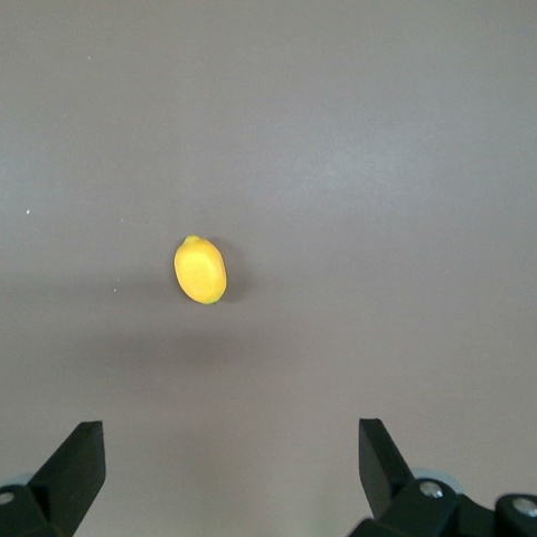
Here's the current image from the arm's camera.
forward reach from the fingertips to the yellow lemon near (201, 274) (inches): 15.1
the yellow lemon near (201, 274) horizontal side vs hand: left
